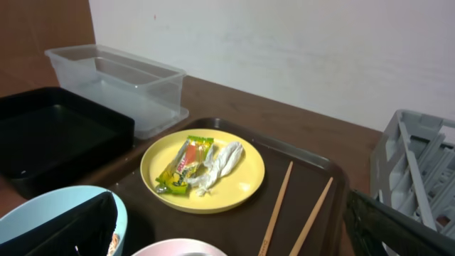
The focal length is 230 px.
[INFO] required lateral move for the bowl near (47, 205): left
[INFO] end effector lateral offset to the green-yellow-orange snack wrapper: left by 6.7 cm
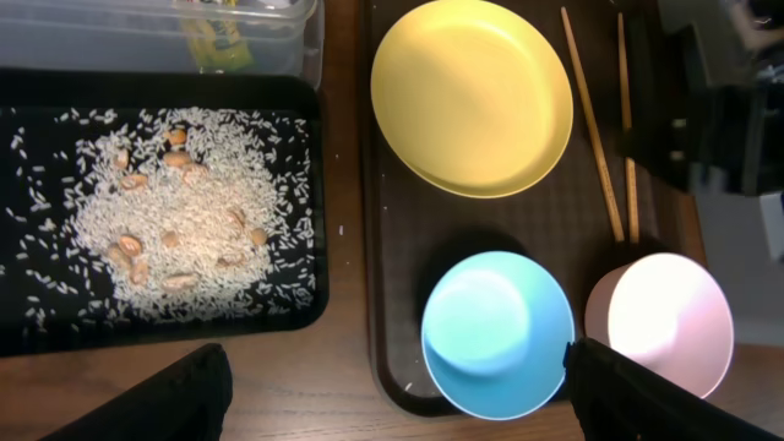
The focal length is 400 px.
[INFO] required lateral move for the bowl near (496, 320): right
[INFO] end effector lateral offset to the rice-strewn black tray near (42, 93): left by 25.2 cm
